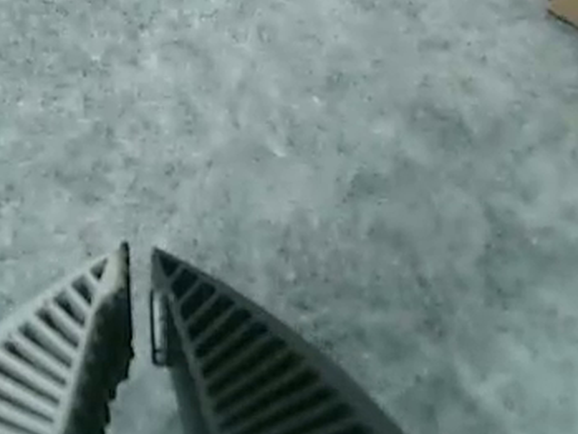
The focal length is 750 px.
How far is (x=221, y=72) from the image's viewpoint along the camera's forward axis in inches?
7.20

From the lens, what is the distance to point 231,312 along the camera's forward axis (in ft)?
0.361

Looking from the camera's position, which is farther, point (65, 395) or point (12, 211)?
point (12, 211)

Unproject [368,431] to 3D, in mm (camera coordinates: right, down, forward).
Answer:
(9, 25, 90)

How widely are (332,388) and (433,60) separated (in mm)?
118

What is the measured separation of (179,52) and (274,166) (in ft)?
0.125

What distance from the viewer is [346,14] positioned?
19.3 centimetres

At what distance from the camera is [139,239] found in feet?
0.546

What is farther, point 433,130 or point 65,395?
point 433,130

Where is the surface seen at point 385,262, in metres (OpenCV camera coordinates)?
(0.022, 0.010, 0.174)

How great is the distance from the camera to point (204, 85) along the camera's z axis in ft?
0.594

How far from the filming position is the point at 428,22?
0.196m

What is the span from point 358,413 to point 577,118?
0.128m

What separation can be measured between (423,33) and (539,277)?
0.219ft

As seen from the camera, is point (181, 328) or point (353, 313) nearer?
point (181, 328)

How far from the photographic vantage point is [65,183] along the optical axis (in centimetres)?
16.8

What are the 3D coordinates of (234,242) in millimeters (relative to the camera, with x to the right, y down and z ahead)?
(-12, 6, 169)

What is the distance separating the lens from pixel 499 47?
196 millimetres

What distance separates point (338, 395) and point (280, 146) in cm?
9.3

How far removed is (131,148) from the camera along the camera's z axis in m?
0.173
